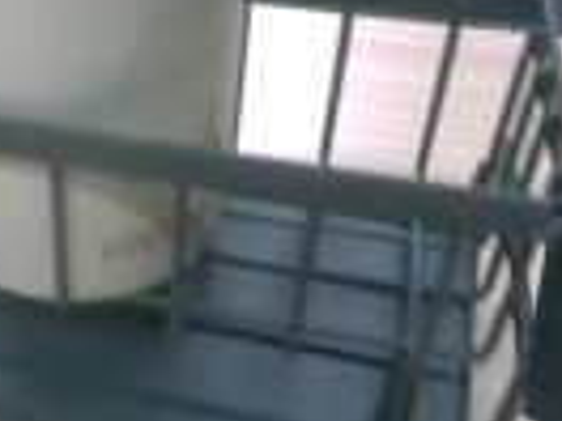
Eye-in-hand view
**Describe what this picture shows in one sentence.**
A blurry close-up shows a pale, rounded object with faint lettering on it, inside or behind a dark wire basket or rack, with a dark slatted surface below.

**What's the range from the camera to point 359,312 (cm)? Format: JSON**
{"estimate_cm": 26.7}

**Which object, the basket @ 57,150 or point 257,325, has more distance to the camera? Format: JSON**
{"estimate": "point 257,325"}

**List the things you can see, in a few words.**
Dark wire basket, pale rounded container, dark slatted surface

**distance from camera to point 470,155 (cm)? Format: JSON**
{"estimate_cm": 37.7}

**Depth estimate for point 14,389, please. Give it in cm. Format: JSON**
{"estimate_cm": 23.9}

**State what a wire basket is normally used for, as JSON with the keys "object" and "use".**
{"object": "wire basket", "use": "holding or storing items"}

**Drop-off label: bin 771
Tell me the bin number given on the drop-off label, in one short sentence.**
The bin number is 771.

